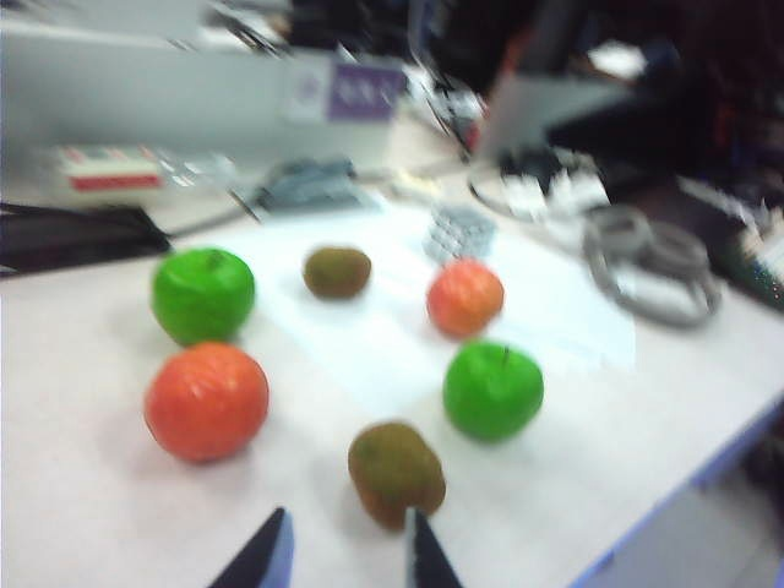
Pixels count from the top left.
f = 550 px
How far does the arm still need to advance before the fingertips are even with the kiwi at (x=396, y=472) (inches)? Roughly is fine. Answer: 7 inches
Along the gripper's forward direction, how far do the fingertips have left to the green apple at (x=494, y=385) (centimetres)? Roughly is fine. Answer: 26 centimetres
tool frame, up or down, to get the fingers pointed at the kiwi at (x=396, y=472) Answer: down
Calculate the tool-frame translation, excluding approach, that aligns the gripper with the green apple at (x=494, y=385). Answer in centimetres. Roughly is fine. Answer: right 7 centimetres, down 18 centimetres
